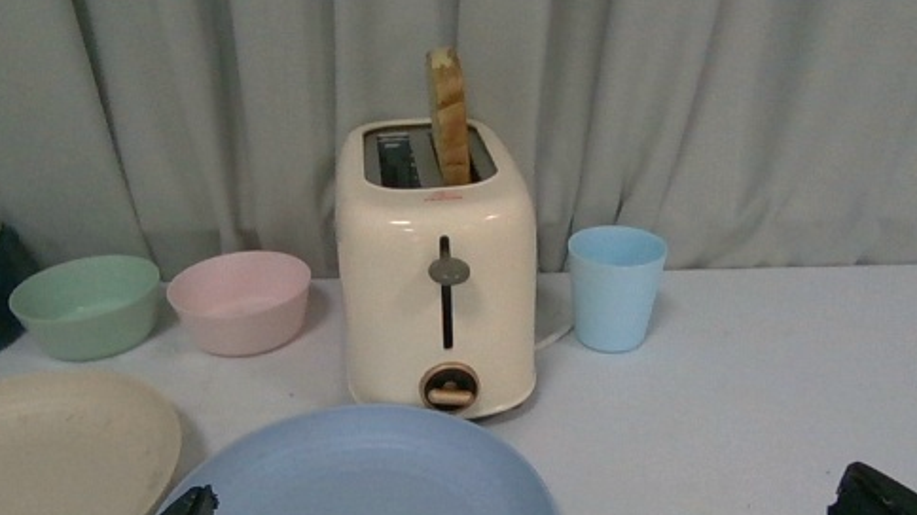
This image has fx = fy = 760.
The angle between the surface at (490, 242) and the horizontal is 75 deg.
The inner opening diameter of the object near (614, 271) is 7.1 cm.
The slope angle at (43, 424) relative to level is 4 deg.
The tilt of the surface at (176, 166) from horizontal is 87 deg.
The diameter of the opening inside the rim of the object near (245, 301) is 10.3 cm.
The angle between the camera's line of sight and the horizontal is 26 deg.
